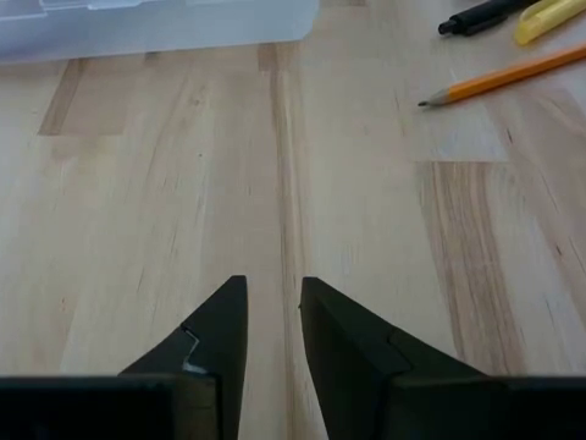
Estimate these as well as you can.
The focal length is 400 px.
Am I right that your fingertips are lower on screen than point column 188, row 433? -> no
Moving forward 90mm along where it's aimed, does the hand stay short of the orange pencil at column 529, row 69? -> yes
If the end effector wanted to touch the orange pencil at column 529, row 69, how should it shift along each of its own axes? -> right 13.9cm; up 6.2cm; forward 12.0cm
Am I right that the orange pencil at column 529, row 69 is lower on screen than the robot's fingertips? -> no
